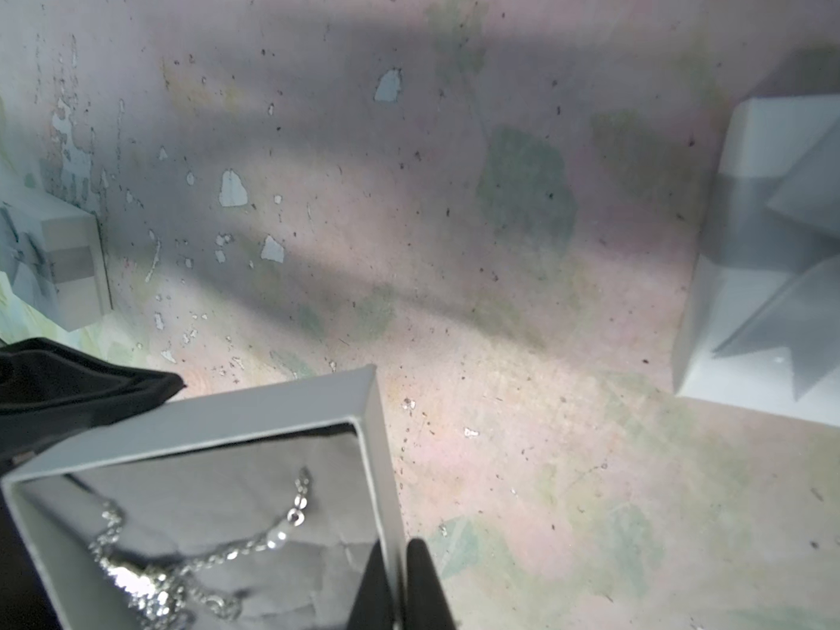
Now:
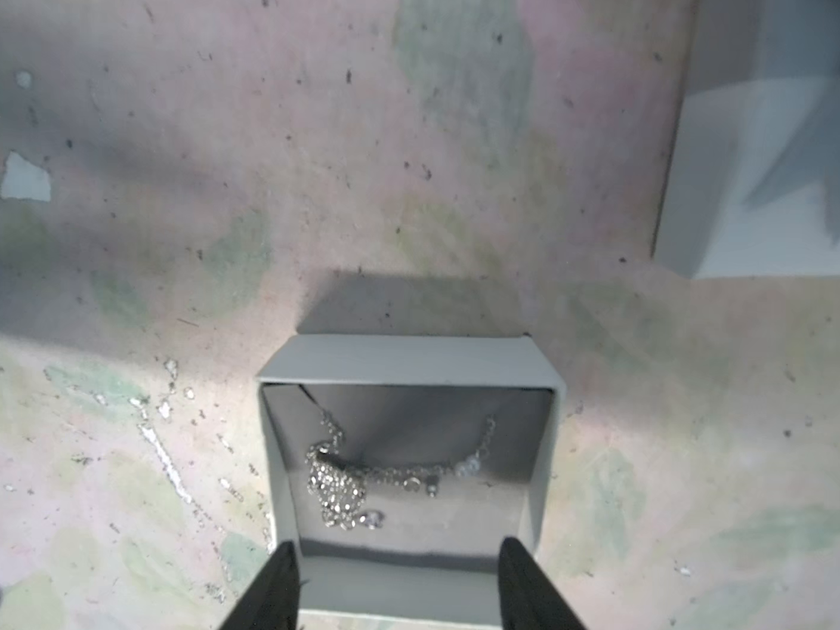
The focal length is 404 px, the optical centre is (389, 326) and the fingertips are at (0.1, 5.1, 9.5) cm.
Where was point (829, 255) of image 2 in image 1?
[796, 405]
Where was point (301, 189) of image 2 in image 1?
[414, 275]
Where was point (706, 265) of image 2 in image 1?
[685, 388]
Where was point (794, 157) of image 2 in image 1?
[758, 326]
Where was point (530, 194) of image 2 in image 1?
[569, 301]
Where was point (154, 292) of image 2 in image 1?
[328, 321]
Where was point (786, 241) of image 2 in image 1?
[757, 385]
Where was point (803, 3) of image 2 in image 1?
[762, 221]
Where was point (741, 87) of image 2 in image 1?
[714, 267]
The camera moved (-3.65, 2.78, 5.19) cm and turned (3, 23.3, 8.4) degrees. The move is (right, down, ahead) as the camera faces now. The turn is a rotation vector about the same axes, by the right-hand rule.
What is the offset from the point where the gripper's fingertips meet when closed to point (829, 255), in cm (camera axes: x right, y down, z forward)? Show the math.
Match in image 1: (796, 405)
Lens distortion: small
Corrected for the turn = (796, 405) rotated by (-3, -23.3, -8.4) degrees = (560, 369)
Shift in x = 560 - 829 = -269 px
Pixels from centre = 560 - 389 = 171 px
Depth = (focal length · move right - pixels from centre · move ahead) / shift = (404 · (-3.65) - 171 · 5.19) / (-269) = (-1474.6 - 887.49) / (-269) = -2362.09 / (-269) = 8.8 cm
Right of the camera = (x - centre x) · depth / focal length = (829 - 389) · 8.8 / 404 = 9.6 cm
Down from the camera = (y - centre y) · depth / focal length = (255 - 326) · 8.8 / 404 = -1.5 cm
Offset = (right, down, depth) - fingertips = (9.6, -1.5, 8.8) - (0.1, 5.1, 9.5) = (9.5, -6.6, -0.7) cm
Would the fingertips close on that exact spot? no
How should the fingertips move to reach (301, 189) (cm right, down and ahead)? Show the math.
Match in image 1: (414, 275)
Lens distortion: small
Corrected for the turn = (414, 275) rotated by (-3, -23.3, -8.4) degrees = (238, 303)
Shift in y = 303 - 189 = 114 px
Pixels from centre = 303 - 326 = -23 px
Depth = (focal length · move down - pixels from centre · move ahead) / shift = (404 · 2.78 - (-23) · 5.19) / 114 = (1123.12 - (-119.37)) / 114 = 1242.49 / 114 = 10.9 cm
Right of the camera ≈ -2.4 cm
Down from the camera ≈ -3.5 cm
Offset = (right, down, depth) - fingertips = (-2.4, -3.5, 10.9) - (0.1, 5.1, 9.5) = (-2.5, -8.6, 1.4) cm
Would the fingertips close on that exact spot? no
